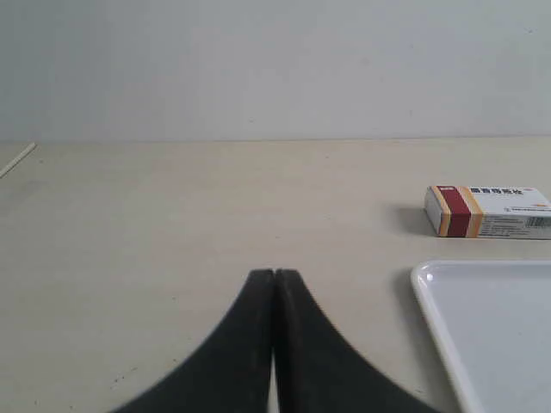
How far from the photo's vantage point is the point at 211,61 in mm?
604

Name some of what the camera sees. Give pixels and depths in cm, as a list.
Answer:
- box (488, 212): 43.1 cm

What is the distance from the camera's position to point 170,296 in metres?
0.381

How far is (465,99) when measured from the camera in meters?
0.645

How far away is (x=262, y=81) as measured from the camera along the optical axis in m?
0.622

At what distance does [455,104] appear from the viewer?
0.649 m

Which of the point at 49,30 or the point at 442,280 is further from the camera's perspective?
the point at 49,30

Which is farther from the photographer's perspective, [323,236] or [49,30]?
[49,30]

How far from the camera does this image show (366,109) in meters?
0.650

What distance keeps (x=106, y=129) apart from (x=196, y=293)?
1.257 ft

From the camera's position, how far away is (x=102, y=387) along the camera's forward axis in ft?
1.000

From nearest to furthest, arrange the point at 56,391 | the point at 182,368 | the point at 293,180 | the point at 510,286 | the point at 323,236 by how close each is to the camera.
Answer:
the point at 182,368 → the point at 56,391 → the point at 510,286 → the point at 323,236 → the point at 293,180

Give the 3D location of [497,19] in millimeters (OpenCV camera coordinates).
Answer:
(304, -229, 582)

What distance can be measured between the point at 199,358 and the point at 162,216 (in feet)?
1.432

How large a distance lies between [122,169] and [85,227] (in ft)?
0.462

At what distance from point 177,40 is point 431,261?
433 millimetres

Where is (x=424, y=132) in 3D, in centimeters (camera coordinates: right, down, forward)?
(23.7, -8.8, 67.3)

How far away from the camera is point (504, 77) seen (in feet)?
2.062
